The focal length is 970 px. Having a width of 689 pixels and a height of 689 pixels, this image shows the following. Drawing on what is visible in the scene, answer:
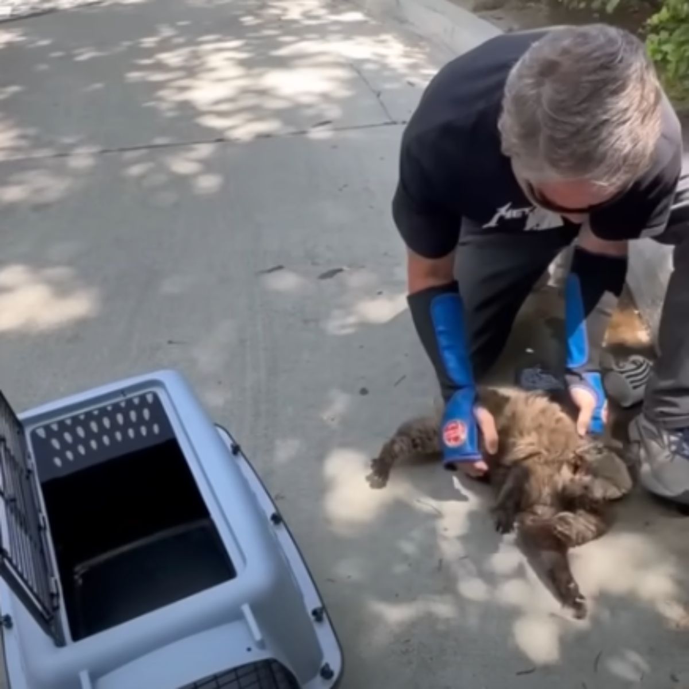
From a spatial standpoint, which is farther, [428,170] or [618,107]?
[428,170]

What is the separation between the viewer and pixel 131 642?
146 centimetres

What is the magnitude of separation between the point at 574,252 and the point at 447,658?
1009 millimetres

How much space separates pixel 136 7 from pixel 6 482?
520cm

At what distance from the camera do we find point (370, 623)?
196cm

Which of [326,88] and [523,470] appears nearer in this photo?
[523,470]

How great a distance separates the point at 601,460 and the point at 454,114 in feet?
2.65

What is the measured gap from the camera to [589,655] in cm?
185

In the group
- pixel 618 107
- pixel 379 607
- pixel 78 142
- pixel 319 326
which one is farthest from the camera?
pixel 78 142

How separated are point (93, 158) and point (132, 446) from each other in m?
2.27

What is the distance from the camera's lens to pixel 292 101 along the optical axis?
14.4ft

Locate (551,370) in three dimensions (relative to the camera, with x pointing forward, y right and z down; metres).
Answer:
(2.52, 0.54, 0.07)

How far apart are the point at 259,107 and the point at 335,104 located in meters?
0.34

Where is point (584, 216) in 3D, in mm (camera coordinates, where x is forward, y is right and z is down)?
(2055, 508, -271)

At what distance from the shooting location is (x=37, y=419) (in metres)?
1.93

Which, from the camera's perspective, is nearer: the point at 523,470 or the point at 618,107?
the point at 618,107

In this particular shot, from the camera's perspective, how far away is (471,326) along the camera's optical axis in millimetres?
2508

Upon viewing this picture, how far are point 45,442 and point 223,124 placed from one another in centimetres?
254

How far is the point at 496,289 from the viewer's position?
98.0 inches

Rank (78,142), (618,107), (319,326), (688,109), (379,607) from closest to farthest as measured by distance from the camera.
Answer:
(618,107)
(379,607)
(319,326)
(688,109)
(78,142)

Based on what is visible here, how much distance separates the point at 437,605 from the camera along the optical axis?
1980mm

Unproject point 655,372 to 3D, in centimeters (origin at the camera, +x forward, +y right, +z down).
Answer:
(223, 71, 7)

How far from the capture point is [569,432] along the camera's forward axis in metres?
2.13
